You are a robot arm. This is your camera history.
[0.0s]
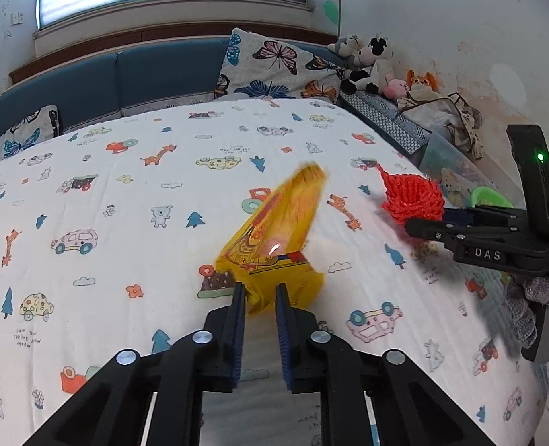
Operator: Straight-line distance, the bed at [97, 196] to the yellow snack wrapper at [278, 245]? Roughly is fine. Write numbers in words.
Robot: twenty centimetres
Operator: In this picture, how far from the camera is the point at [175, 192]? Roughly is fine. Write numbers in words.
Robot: twenty-three centimetres
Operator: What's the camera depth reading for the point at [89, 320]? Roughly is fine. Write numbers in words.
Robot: thirteen centimetres
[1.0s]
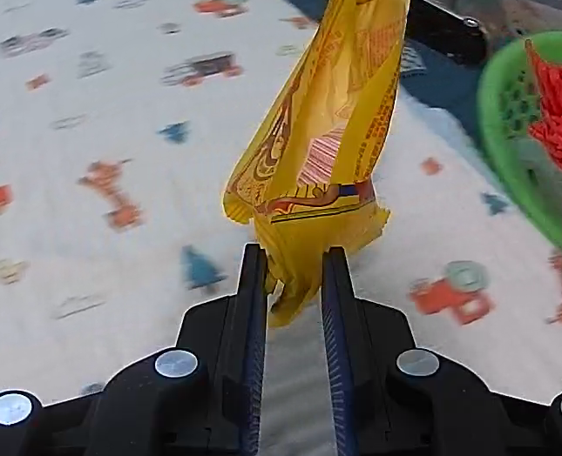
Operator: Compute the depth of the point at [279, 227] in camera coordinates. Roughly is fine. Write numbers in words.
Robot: thirteen centimetres
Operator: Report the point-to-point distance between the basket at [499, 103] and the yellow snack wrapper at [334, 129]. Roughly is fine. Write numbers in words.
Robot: twenty-five centimetres
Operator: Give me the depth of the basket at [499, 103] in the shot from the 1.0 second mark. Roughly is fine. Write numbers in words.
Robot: thirty-three centimetres
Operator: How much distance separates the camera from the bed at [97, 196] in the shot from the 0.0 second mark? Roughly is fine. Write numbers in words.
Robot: twenty-one centimetres
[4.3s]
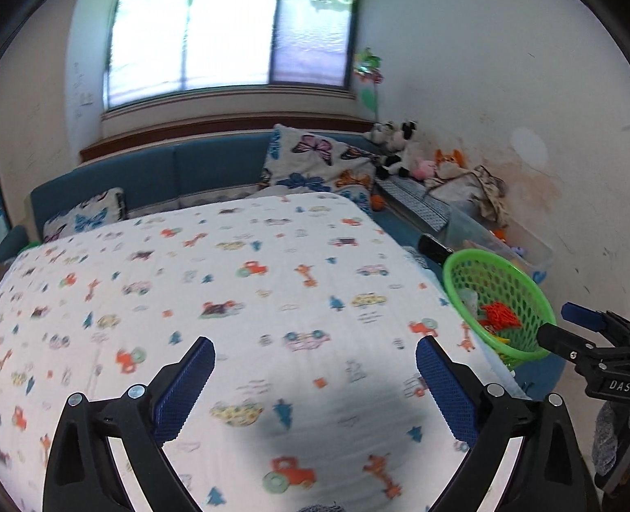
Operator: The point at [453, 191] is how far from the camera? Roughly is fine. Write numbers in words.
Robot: ninety-eight centimetres
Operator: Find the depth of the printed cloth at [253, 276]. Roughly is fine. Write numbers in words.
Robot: thirty-five centimetres
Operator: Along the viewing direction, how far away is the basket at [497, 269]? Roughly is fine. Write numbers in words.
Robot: forty-four centimetres
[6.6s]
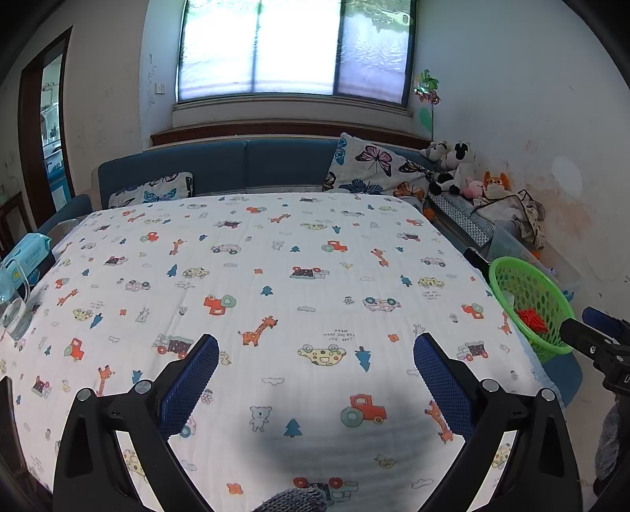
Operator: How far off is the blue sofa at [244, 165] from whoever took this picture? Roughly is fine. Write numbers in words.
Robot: one hundred nineteen centimetres
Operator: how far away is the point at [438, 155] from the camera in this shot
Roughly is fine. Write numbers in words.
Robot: one hundred twenty-four centimetres
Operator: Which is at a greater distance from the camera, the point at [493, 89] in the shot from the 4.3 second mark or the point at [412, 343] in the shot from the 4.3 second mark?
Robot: the point at [493, 89] in the shot from the 4.3 second mark
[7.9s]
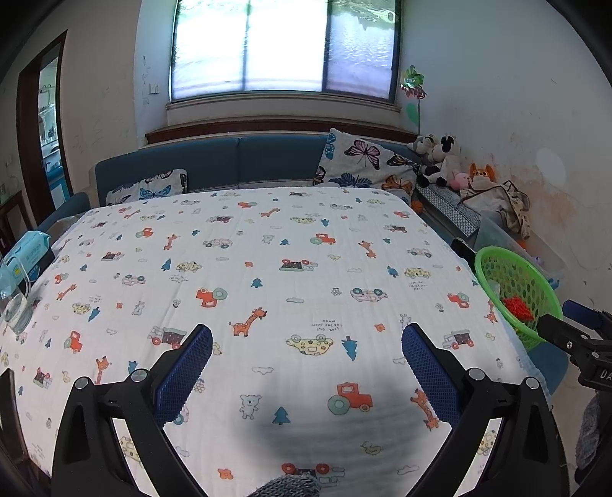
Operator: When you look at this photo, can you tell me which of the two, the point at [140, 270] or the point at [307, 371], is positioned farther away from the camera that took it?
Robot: the point at [140, 270]
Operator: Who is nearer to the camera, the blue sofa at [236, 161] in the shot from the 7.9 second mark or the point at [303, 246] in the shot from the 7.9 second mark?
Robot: the point at [303, 246] in the shot from the 7.9 second mark
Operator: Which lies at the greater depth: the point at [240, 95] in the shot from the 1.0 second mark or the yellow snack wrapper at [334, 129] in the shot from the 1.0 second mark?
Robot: the point at [240, 95] in the shot from the 1.0 second mark
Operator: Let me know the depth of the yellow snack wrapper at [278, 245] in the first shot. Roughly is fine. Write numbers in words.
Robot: fifteen centimetres
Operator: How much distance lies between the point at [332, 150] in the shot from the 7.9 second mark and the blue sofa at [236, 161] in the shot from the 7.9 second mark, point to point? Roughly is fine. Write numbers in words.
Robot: fifty-three centimetres
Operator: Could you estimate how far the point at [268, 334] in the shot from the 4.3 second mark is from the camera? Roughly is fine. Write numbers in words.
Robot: twenty-seven centimetres
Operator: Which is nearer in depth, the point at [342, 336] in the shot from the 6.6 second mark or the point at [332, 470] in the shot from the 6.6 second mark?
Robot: the point at [332, 470] in the shot from the 6.6 second mark
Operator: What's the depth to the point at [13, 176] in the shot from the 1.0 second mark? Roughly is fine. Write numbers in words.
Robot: twenty-eight centimetres
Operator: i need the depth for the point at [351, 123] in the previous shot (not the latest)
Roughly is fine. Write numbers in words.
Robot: one hundred sixty-eight centimetres
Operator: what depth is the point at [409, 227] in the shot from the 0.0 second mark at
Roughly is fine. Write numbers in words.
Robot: twenty-one centimetres
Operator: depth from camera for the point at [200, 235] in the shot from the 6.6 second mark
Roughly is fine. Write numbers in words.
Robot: forty-two centimetres
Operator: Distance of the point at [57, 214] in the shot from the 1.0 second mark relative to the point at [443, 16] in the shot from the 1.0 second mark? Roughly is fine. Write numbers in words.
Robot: seventy-seven centimetres
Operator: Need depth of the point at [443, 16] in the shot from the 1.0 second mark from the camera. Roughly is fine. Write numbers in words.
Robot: eighty-three centimetres
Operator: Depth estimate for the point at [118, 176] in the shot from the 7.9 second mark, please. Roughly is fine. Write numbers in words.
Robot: one hundred seven centimetres
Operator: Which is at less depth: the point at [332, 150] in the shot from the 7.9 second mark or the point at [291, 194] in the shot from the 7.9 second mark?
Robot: the point at [291, 194] in the shot from the 7.9 second mark
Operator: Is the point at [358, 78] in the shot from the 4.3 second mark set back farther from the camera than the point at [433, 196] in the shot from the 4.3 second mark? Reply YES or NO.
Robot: YES
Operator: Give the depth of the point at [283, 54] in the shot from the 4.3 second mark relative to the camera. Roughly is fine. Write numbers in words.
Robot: one hundred fifty-one centimetres
